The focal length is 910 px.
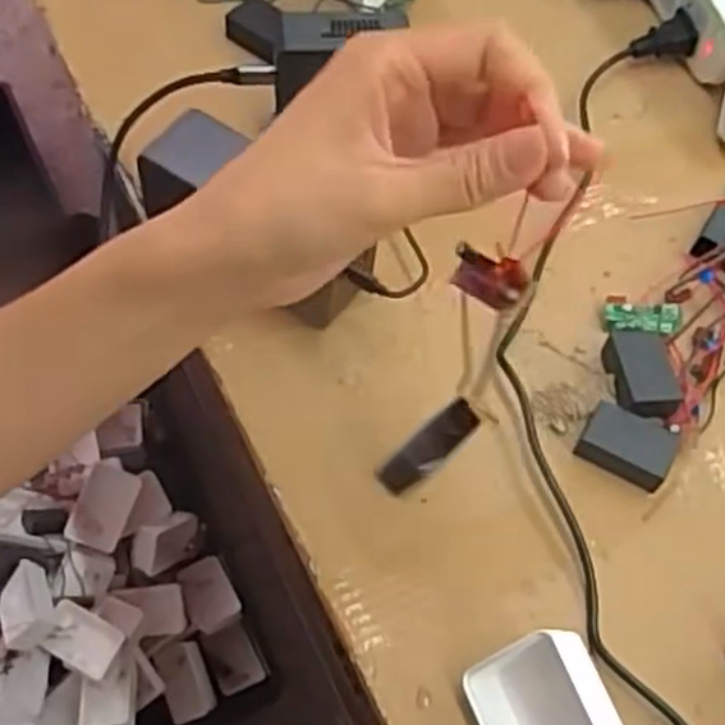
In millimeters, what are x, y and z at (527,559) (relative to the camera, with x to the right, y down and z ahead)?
(84, 101, 456)

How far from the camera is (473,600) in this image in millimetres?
441

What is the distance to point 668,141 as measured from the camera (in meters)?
0.620

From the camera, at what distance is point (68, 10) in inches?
25.29

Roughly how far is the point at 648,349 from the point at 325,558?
0.710 ft

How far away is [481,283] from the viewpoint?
0.358 meters

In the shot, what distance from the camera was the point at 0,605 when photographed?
2.972 feet

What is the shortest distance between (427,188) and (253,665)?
0.844m

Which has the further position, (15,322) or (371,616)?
(371,616)

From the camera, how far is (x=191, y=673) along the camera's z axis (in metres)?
0.977

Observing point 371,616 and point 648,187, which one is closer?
point 371,616

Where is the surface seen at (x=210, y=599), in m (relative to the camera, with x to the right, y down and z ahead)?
(-0.177, 0.275, 1.021)

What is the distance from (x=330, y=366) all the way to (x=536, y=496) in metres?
0.132

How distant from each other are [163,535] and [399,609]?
617 millimetres

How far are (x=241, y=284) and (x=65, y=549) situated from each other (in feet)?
2.279

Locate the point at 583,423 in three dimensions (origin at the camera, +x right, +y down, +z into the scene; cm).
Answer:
(11.9, 3.6, 49.7)

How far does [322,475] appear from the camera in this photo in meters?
0.469

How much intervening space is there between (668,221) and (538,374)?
14.1 cm

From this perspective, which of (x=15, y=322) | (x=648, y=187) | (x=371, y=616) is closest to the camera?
(x=15, y=322)

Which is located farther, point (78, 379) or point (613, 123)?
point (613, 123)

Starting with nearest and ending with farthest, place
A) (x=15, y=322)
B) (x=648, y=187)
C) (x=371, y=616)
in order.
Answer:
(x=15, y=322), (x=371, y=616), (x=648, y=187)

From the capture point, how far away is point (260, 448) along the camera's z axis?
477 mm

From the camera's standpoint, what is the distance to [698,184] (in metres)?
0.599
